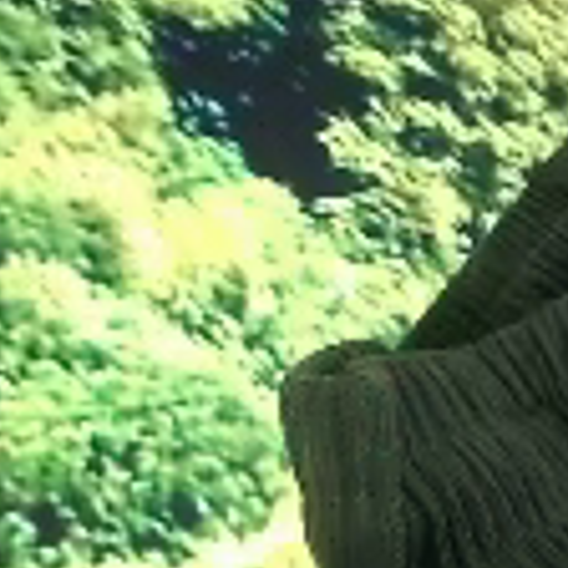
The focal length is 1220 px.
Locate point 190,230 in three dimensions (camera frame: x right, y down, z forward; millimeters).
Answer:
(-23, -13, 299)

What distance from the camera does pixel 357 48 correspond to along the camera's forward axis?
1.051 ft

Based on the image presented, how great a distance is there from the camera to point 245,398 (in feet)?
0.93

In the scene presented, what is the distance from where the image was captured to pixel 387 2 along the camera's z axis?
32.7cm

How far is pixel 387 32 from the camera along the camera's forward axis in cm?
32.3

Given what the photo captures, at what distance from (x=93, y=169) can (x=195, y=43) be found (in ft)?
0.14

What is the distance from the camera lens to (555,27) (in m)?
0.33

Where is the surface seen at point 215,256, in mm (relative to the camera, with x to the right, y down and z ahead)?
(-16, -7, 297)

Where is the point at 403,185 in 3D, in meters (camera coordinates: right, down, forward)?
(0.030, -0.024, 0.305)

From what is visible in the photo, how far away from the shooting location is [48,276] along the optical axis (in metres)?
0.29

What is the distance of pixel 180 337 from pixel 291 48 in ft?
0.27

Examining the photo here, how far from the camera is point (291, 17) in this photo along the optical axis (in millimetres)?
324

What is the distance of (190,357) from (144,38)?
0.289 feet

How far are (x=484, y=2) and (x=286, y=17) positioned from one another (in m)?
0.05

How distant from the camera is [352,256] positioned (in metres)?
0.30

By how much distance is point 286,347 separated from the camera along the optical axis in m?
0.29

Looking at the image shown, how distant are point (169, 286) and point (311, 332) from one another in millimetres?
36

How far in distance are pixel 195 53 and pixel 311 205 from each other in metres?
0.05
